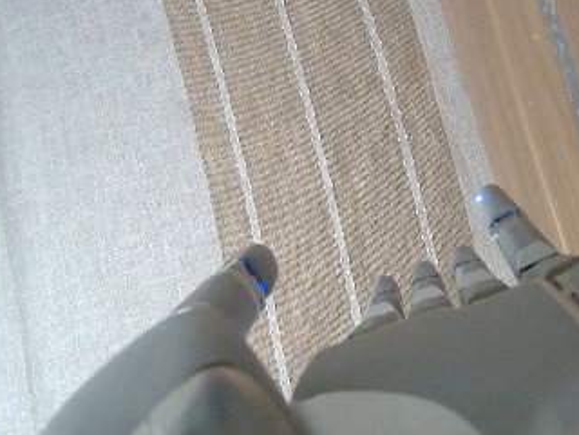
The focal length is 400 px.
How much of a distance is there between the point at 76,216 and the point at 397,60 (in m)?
0.504

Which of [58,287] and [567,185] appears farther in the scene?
[58,287]

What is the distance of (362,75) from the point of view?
1.742 ft

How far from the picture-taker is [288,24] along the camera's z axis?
0.565 metres

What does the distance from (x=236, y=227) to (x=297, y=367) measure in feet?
0.625

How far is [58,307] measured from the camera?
0.644 meters

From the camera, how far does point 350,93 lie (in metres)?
0.535

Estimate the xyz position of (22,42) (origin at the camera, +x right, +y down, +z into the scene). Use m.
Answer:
(-0.405, -0.250, 0.686)

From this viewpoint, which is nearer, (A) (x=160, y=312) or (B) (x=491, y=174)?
(B) (x=491, y=174)

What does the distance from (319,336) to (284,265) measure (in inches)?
3.80

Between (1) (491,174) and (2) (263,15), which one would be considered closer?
(1) (491,174)

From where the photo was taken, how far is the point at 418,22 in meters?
0.511

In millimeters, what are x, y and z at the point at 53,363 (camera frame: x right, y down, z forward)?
(-332, 192, 642)

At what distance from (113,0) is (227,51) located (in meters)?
0.200

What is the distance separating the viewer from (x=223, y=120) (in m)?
0.585

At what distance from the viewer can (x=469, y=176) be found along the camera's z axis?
48.4 centimetres

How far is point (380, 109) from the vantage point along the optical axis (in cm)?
52.2
